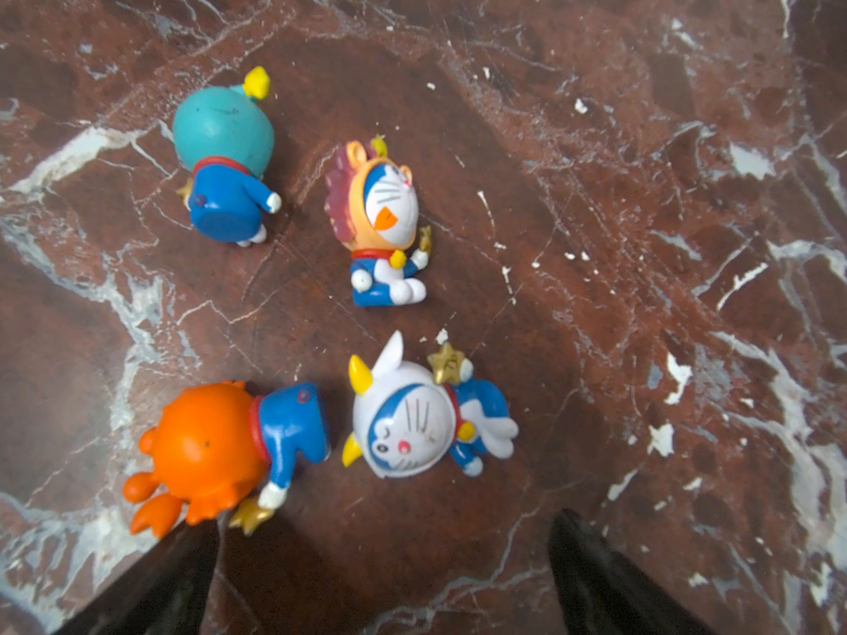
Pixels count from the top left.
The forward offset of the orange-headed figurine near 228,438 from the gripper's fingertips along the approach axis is 0.006 m.
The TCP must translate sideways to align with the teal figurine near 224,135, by 0.044 m to the left.
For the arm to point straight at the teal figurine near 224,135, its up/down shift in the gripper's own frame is 0.085 m up.
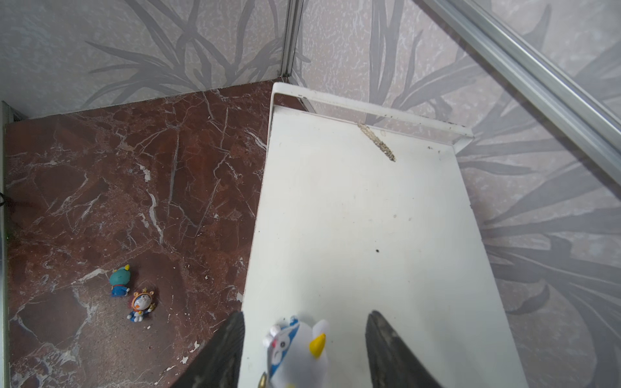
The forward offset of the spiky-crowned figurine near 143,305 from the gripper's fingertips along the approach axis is 0.200 m.
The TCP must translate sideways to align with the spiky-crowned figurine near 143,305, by 0.273 m to the left.
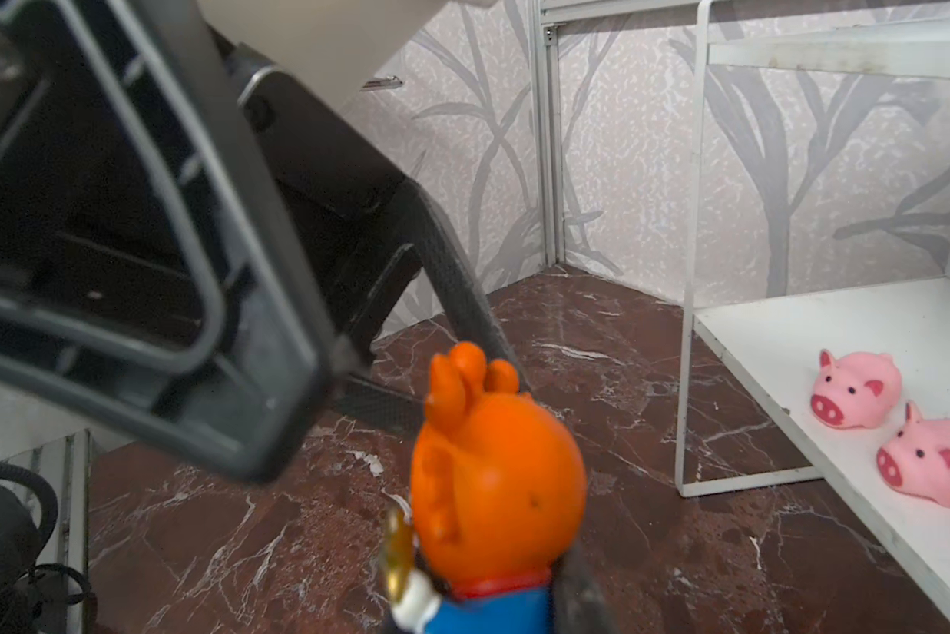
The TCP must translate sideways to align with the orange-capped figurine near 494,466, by 0.002 m to the right.
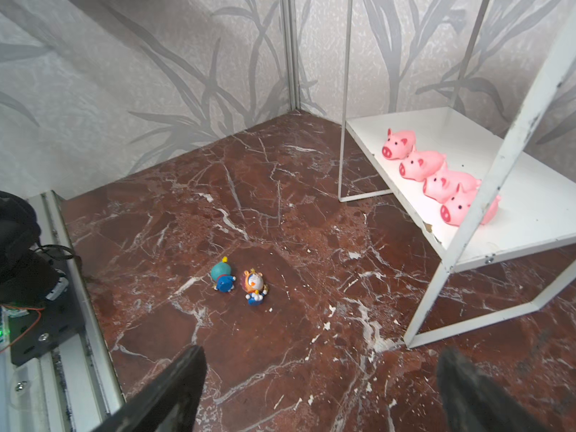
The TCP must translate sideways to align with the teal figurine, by 0.144 m to the left.
